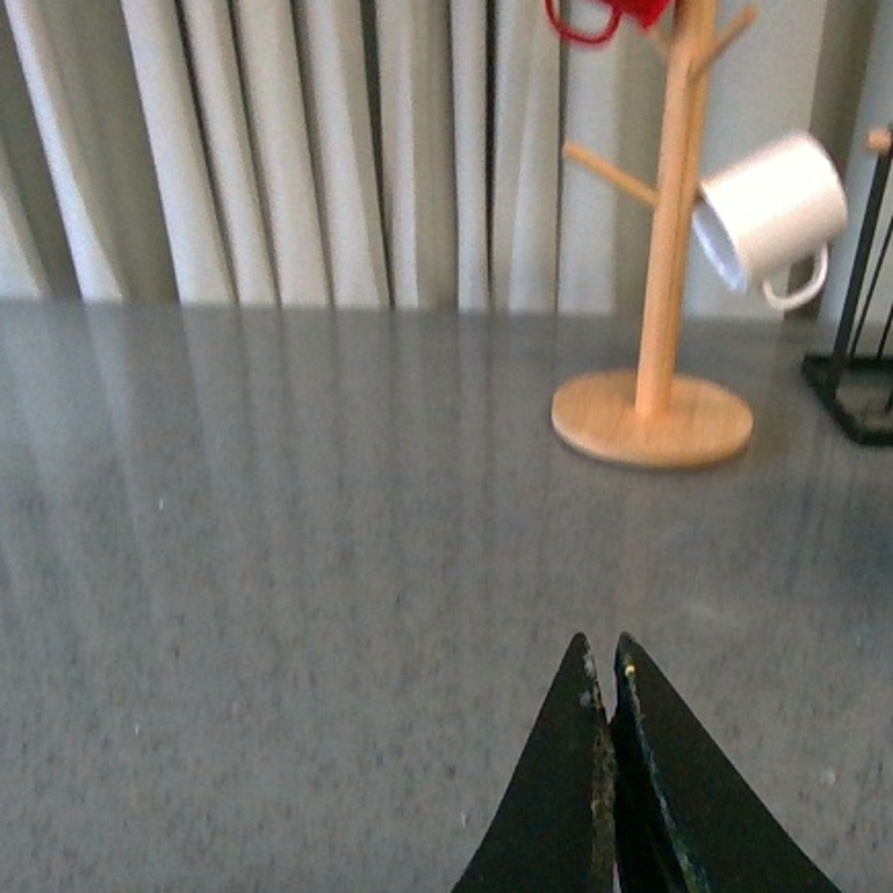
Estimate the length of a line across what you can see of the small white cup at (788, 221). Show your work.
Physical size ≈ 7.9 cm
Edges: (715, 265), (841, 191)
Size in pixels = √((841 − 715)² + (265 − 191)²) = 146 px
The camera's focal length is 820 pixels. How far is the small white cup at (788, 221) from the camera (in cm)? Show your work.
Depth = focal length × physical size / size in pixels = 820 × 7.9 / 146 = 44.4 cm
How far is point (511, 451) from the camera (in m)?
0.494
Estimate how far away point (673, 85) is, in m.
0.421
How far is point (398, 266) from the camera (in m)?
0.710
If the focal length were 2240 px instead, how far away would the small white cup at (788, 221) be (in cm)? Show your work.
Depth = focal length × physical size / size in pixels = 2240 × 7.9 / 146 = 121.2 cm
